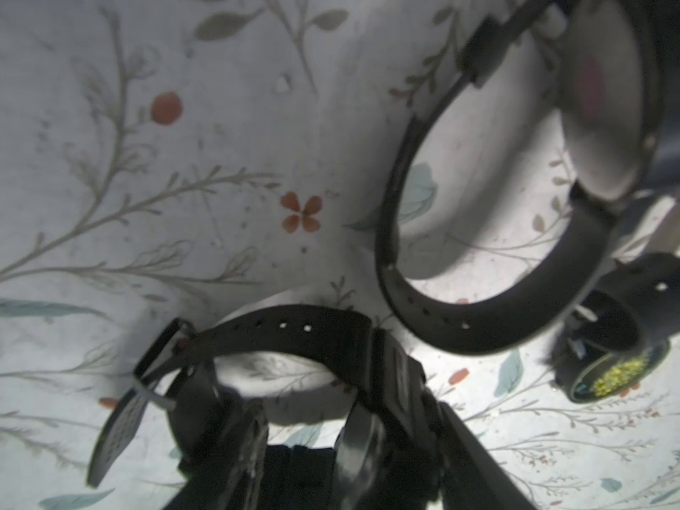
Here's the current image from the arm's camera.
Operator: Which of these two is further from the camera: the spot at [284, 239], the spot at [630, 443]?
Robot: The spot at [630, 443]
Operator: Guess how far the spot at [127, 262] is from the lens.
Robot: 0.082 meters
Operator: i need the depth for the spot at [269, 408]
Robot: 0.112 meters
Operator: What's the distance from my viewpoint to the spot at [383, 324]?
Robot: 0.100 meters
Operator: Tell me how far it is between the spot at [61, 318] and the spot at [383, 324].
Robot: 0.100 meters
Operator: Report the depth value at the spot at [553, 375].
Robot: 0.123 meters
